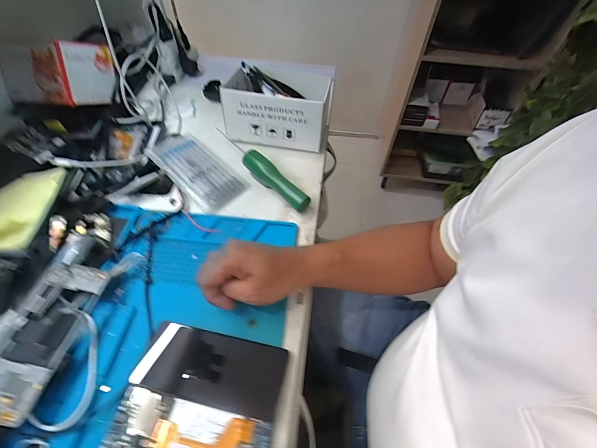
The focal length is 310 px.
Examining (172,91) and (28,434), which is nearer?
(28,434)

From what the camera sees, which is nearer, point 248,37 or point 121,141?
point 121,141

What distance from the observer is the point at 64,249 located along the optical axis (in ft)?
1.325

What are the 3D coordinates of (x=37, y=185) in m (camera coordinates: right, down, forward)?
(-0.380, -0.056, 0.453)

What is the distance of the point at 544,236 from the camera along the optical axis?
239 millimetres

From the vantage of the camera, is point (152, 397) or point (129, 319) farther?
point (129, 319)

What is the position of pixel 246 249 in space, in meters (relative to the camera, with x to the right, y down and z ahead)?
(-0.059, 0.029, 0.351)

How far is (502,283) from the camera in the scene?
253 millimetres

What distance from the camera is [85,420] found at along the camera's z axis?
0.313 meters

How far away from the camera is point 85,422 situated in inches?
12.29

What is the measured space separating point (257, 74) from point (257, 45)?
64.5 cm

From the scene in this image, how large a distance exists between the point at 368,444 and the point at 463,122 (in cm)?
119.8

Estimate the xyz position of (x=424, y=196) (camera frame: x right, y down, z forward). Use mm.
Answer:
(602, -134, 1493)

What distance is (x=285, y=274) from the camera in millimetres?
360

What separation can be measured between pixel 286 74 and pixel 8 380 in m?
0.557

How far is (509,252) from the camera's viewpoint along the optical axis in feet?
0.836

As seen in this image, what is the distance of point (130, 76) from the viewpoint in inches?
27.14

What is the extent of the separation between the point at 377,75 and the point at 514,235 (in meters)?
1.370

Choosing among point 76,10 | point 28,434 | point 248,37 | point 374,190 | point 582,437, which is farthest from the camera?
point 374,190

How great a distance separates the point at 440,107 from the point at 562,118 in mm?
398

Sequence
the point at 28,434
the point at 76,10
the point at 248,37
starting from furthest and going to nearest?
1. the point at 248,37
2. the point at 76,10
3. the point at 28,434

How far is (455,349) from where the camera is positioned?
0.281 metres

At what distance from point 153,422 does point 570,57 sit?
1247 mm
